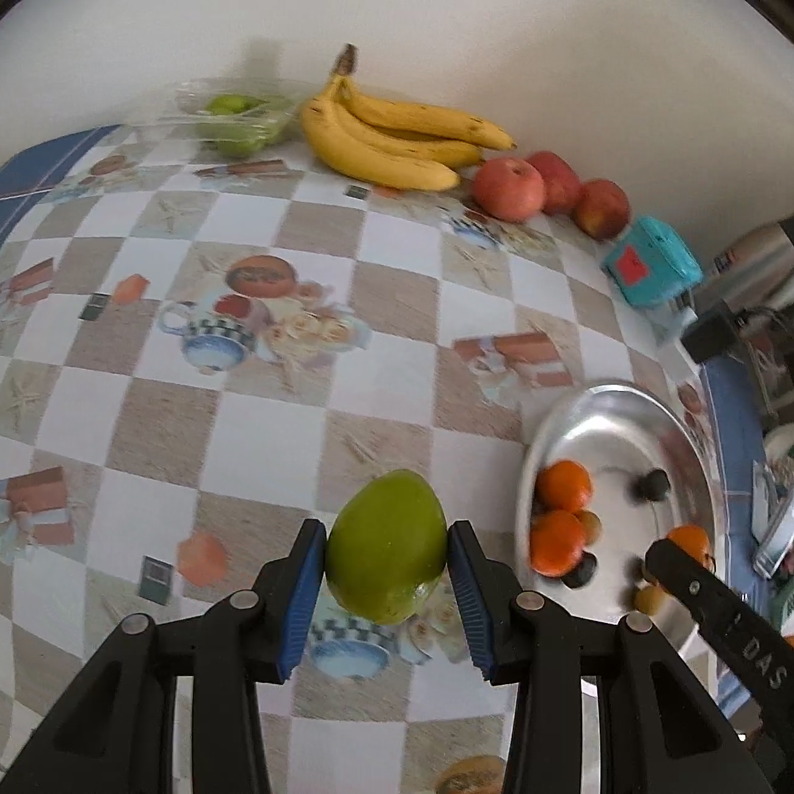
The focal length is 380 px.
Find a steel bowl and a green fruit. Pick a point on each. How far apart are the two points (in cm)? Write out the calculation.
Steel bowl: at (614, 428), depth ≈ 26.6 cm
Green fruit: at (387, 541), depth ≈ 10.1 cm
Gap in the image plane ≈ 19.2 cm
Depth gap = 26.6 − 10.1 = 16.5 cm
Total distance = √(gap in the image plane² + depth gap²) = √(19.2² + 16.5²) = 25.3 cm
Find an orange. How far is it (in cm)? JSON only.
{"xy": [557, 533], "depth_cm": 19.6}
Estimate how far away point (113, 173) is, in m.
0.26
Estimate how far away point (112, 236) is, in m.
0.23
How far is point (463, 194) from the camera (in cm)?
33.2
